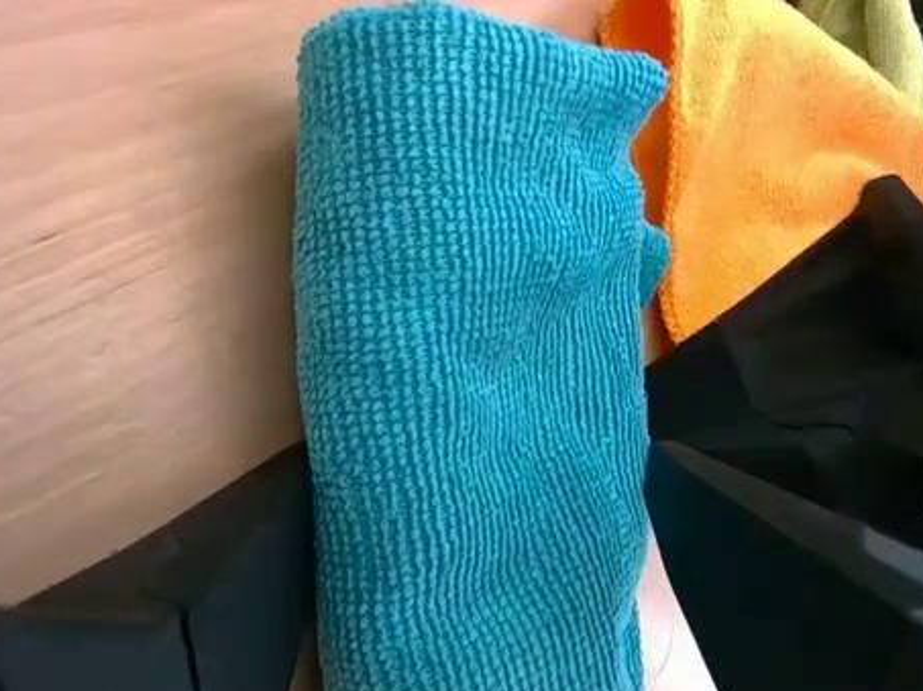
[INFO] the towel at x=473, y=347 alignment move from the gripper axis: 0.2 cm left and 2.5 cm up
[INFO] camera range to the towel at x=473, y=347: 9.4 cm
